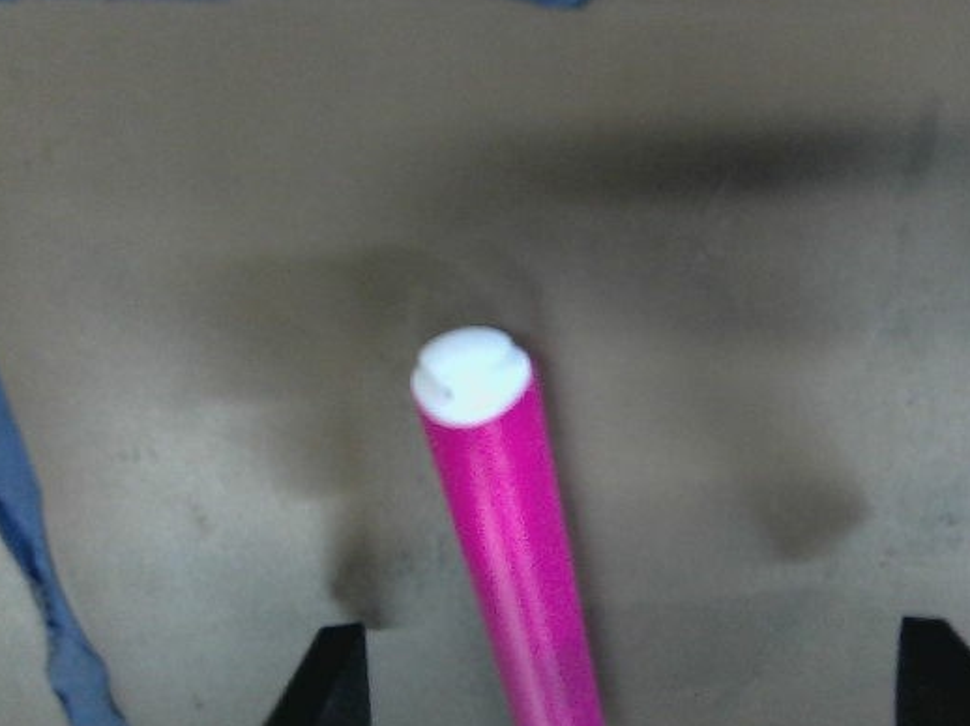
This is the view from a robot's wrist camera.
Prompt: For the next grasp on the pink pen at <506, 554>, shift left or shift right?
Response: Should be left.

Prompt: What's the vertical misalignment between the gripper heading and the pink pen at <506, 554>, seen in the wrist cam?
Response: Looks like 3.1cm up.

